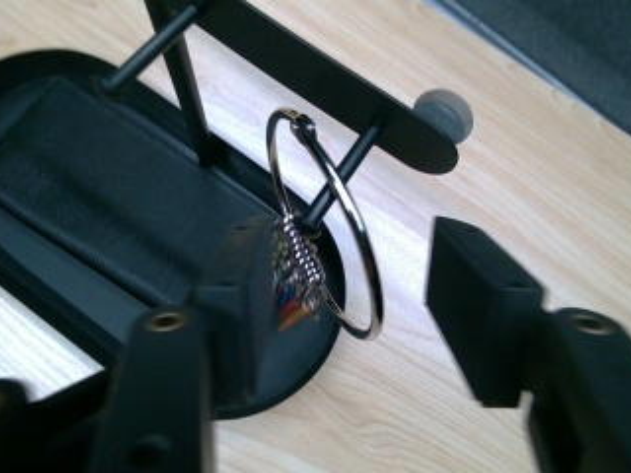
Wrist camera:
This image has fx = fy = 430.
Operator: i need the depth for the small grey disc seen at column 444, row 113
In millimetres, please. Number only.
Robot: 338
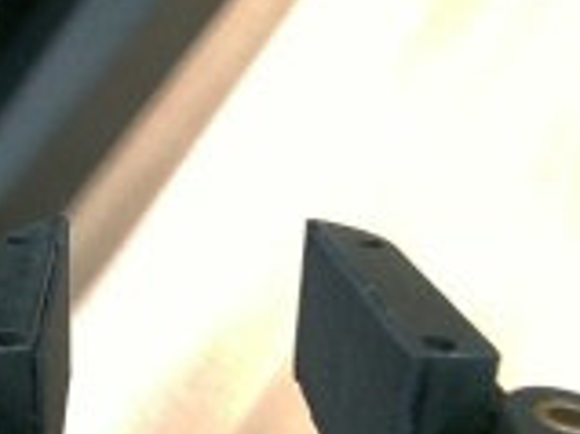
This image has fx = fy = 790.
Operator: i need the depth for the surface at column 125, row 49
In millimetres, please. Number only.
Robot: 147
